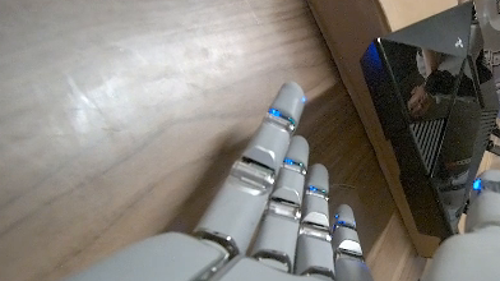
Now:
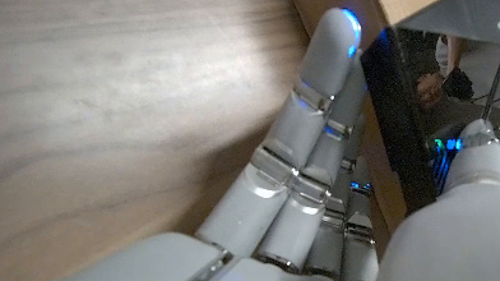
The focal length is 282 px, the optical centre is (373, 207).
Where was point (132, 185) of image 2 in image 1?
[223, 144]
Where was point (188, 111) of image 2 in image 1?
[249, 90]
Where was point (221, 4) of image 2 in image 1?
[261, 8]
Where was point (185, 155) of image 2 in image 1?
[251, 123]
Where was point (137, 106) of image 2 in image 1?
[220, 87]
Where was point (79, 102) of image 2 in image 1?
[189, 85]
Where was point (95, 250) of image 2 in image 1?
[208, 189]
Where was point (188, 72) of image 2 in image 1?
[246, 61]
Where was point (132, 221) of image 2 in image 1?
[225, 170]
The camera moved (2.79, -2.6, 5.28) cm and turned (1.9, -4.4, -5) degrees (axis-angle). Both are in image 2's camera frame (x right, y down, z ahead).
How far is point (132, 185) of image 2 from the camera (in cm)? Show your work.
Same point in image 1: (223, 144)
Lens distortion: small, but non-square pixels can throw off triangulation
Depth ~ 11.4 cm
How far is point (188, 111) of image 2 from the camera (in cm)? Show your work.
Same point in image 1: (249, 90)
Lens distortion: small, but non-square pixels can throw off triangulation
Depth ~ 13.0 cm
